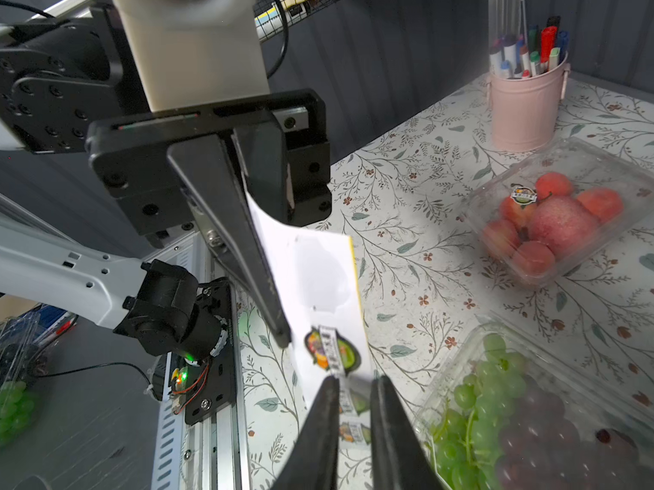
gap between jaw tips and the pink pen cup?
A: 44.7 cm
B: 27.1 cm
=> A
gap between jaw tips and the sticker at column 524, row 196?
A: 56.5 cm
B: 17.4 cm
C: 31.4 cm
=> C
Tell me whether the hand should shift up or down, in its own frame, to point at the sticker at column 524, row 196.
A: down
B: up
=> A
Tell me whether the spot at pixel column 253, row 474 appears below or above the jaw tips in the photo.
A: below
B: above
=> A
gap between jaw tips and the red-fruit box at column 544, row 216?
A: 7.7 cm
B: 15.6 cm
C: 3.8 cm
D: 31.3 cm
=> D
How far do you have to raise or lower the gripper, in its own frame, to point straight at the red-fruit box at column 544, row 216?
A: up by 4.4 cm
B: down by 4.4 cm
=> B
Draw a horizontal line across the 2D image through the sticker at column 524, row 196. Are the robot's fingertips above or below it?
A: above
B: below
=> B
